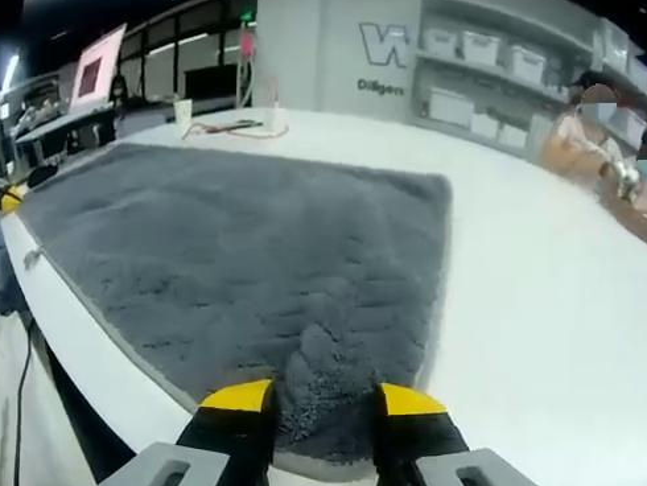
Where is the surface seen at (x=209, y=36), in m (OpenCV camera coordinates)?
(-1.657, -3.110, 3.056)

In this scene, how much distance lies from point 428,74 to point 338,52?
2.967 feet

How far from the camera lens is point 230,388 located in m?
0.091

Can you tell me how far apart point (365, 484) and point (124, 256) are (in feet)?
0.718

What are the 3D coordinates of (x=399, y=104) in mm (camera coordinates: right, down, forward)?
(737, -1342, 2409)

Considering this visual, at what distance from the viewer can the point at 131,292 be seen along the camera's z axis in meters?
0.149

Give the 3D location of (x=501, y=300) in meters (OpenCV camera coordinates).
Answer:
(0.134, 0.041, 0.177)

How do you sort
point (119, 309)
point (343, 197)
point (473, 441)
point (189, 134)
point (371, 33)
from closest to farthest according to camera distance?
point (473, 441) < point (119, 309) < point (343, 197) < point (189, 134) < point (371, 33)

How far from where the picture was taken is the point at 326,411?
0.339 feet

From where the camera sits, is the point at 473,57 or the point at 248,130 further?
the point at 473,57

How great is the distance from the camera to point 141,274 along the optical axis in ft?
0.540

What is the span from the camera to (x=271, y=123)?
2.028 ft

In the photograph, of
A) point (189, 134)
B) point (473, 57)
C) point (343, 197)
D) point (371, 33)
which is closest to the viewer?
point (343, 197)

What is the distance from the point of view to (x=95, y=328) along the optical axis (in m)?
0.127

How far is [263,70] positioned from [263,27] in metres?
0.520

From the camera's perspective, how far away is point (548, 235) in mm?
289

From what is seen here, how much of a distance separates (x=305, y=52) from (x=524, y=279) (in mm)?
2835

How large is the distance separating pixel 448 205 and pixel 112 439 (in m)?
0.367

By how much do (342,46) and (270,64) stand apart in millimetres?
758

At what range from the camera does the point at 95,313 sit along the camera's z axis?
13.3 cm

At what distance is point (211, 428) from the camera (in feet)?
0.214

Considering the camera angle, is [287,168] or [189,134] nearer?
[287,168]

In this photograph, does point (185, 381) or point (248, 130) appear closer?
point (185, 381)
